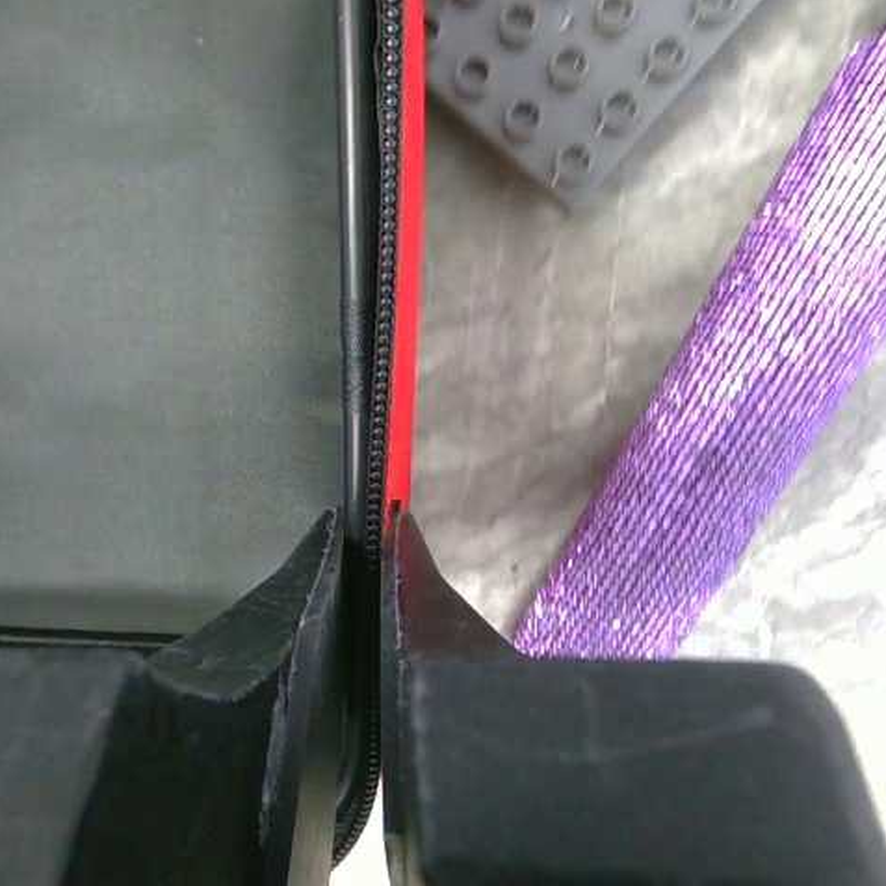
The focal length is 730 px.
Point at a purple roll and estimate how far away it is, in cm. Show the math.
Location: (870, 197)
Opposite edges: (704, 302), (847, 388)
Apparent span = √((847 − 704)² + (388 − 302)²) = 167 px
True span ≈ 3.8 cm
Distance from the camera = focal length × true span ÷ apparent span = 730 × 3.8 ÷ 167 = 16.6 cm
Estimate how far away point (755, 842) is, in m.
0.03
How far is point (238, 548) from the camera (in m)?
0.20
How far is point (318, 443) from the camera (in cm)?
19.5
